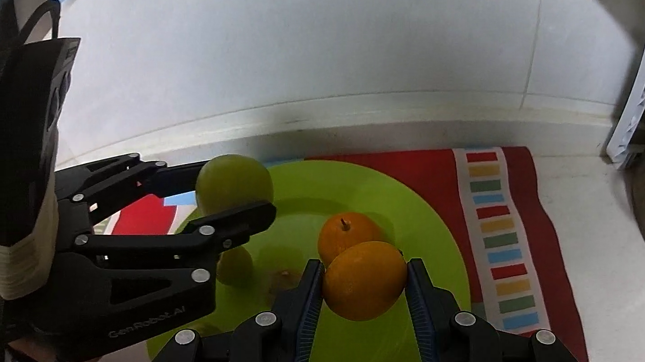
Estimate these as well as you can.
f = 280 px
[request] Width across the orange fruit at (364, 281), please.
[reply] Best guess: 2.9 centimeters.
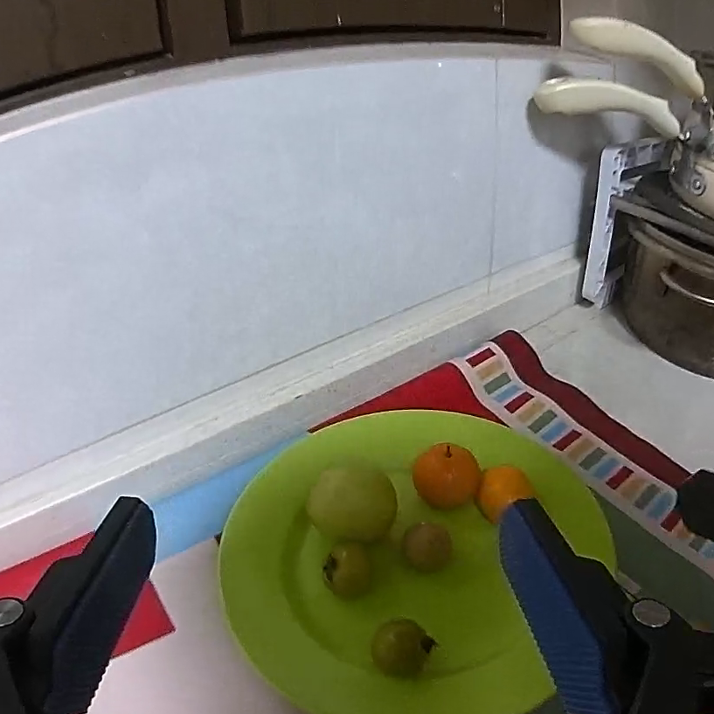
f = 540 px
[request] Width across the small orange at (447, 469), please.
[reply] Best guess: 3.9 centimeters.
